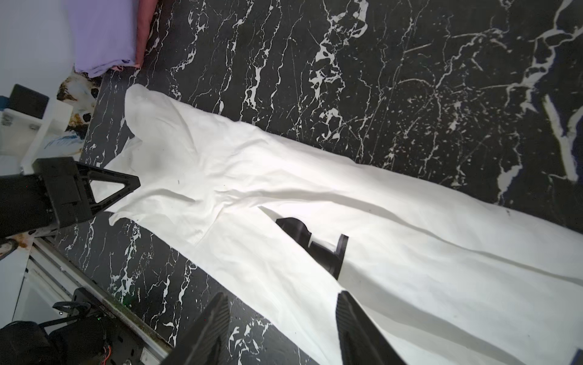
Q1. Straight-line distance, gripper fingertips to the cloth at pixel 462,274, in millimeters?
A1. 217

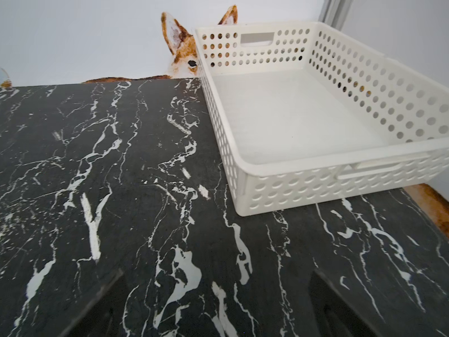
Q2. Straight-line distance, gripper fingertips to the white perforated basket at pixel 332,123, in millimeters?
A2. 288

